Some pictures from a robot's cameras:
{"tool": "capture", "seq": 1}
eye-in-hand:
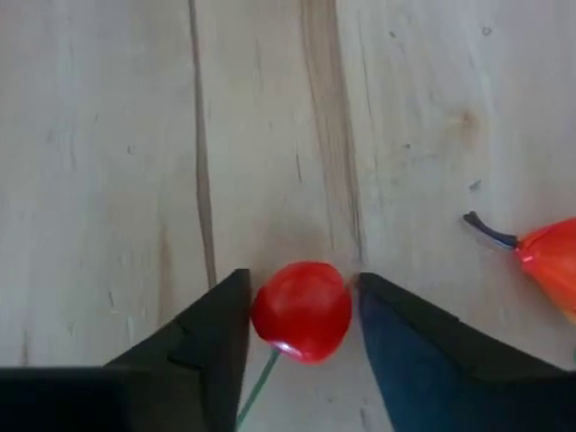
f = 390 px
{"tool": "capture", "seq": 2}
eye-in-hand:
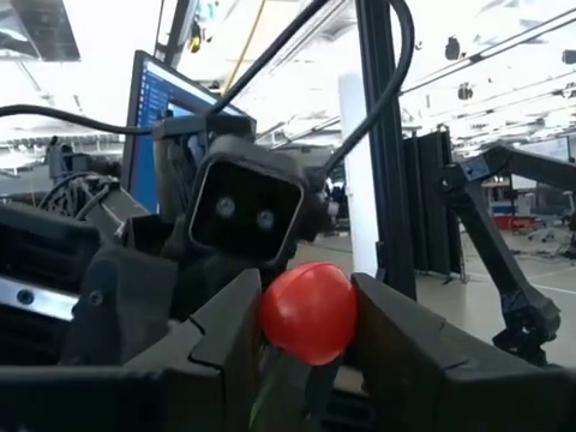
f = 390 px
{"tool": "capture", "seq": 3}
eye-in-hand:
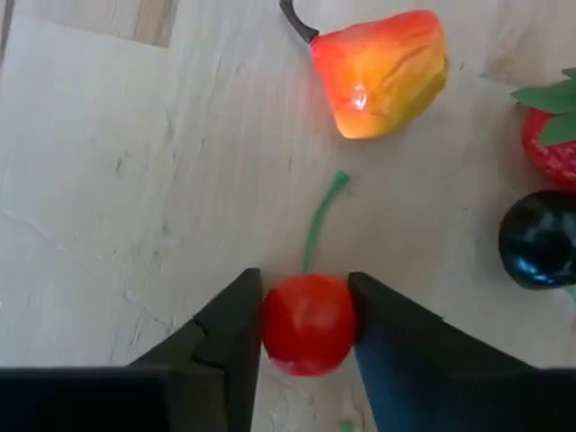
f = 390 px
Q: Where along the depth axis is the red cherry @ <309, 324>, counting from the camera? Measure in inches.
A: 3.6 inches.
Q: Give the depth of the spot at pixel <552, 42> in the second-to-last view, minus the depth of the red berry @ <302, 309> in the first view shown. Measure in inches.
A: 179.7 inches.
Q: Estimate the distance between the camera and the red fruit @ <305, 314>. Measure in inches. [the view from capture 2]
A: 3.5 inches.
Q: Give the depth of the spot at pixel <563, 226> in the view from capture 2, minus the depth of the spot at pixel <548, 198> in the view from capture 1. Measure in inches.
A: 186.8 inches.
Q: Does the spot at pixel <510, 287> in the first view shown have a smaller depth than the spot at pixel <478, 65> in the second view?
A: Yes.
